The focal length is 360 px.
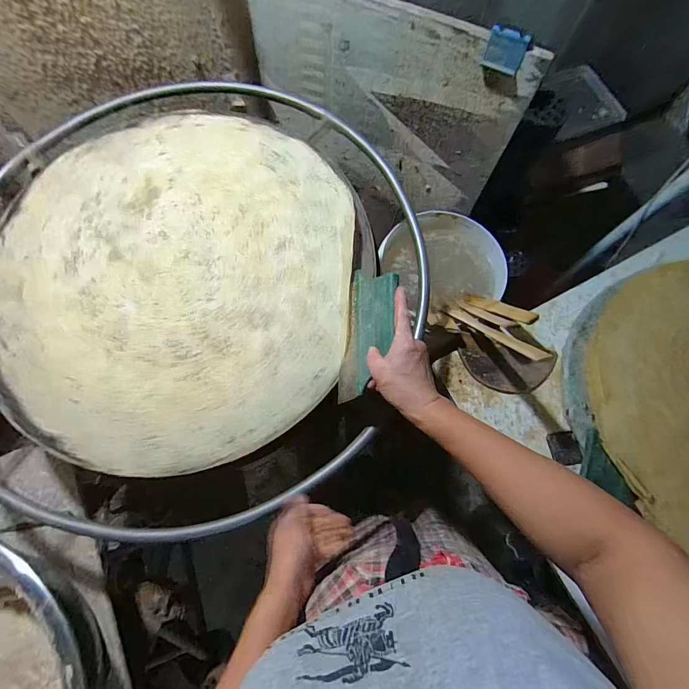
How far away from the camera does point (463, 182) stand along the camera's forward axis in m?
0.877

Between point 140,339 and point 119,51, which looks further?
point 119,51

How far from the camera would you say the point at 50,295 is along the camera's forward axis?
1.877ft

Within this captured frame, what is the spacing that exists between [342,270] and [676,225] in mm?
865

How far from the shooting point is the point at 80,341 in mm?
551

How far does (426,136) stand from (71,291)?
2.565 feet

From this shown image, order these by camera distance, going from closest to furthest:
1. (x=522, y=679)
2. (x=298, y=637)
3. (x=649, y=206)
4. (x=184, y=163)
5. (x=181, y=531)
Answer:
(x=522, y=679), (x=298, y=637), (x=181, y=531), (x=184, y=163), (x=649, y=206)

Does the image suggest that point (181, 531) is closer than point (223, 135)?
Yes

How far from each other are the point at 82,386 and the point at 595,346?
93.2 cm

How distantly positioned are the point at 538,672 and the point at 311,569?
0.302m

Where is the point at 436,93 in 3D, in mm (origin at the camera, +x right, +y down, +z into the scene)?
(189, -516, 739)

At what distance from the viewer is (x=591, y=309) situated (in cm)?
76.6

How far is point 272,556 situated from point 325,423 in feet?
2.794

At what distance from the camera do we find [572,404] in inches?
27.54

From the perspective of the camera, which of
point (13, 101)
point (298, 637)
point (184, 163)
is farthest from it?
point (13, 101)

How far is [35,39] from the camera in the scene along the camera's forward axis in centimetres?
65.7

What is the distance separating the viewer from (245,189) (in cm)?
62.4

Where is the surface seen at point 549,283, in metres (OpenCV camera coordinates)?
(0.739, -0.219, 1.295)

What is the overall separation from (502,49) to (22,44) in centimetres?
86.4

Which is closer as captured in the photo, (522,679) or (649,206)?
(522,679)

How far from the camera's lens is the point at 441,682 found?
20.4 centimetres

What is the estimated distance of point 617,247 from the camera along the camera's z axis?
103.9 cm

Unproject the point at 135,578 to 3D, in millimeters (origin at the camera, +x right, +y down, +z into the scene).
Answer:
(-666, 747, 1146)
